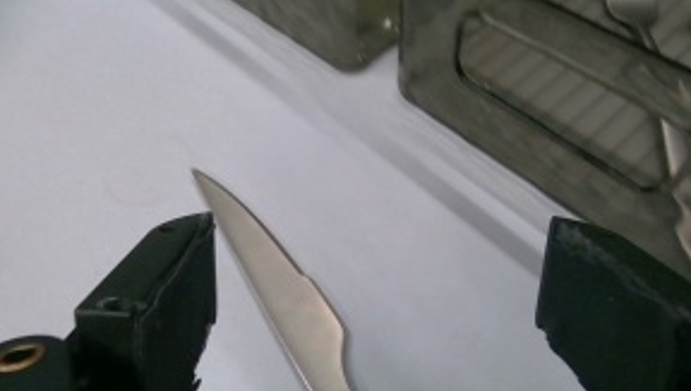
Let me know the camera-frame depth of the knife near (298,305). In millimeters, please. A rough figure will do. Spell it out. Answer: One hundred eighty-six millimetres
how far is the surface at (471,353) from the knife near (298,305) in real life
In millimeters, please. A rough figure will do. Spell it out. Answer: Sixty-one millimetres
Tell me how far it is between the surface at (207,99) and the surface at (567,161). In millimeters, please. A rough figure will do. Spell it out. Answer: One hundred sixty millimetres
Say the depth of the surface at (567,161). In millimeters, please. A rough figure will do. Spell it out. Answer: One hundred eighty-six millimetres
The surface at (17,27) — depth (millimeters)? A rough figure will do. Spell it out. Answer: Two hundred ninety-three millimetres
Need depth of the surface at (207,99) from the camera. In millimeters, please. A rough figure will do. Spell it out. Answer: Two hundred forty-eight millimetres
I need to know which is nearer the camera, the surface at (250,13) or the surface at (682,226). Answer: The surface at (682,226)
